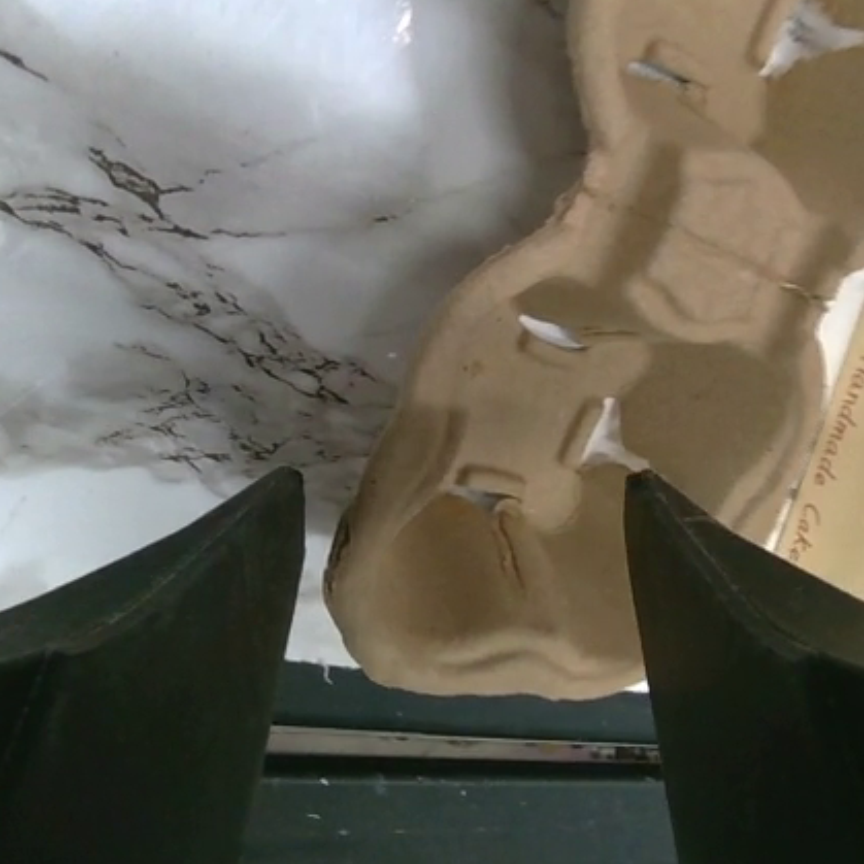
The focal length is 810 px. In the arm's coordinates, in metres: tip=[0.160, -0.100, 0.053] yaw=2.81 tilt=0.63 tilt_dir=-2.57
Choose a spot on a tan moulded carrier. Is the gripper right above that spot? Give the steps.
Tan moulded carrier: pixel (792, 56)
Where the gripper would land: (390, 399)
Gap right in the picture ≈ 0.106 m
Gap up in the picture ≈ 0.073 m
Picture right, in the arm's axes = (cos(yaw), sin(yaw)) = (cos(2.81), sin(2.81)) = (-0.946, 0.326)
Picture up, in the arm's axes = (-sin(yaw), cos(yaw)) = (-0.326, -0.946)
Move = gap right × picture right + gap up × picture up = 0.106 × (-0.946, 0.326) + 0.073 × (-0.326, -0.946) = (-0.124, -0.035) m
Target = tip + move = (0.160, -0.100) + (-0.124, -0.035) = (0.036, -0.135) m
Length of the move = √((-0.124)² + (-0.035)²) = 0.129 m
Lined up (within 0.02 m)? 0.129 ≥ 0.02, so no
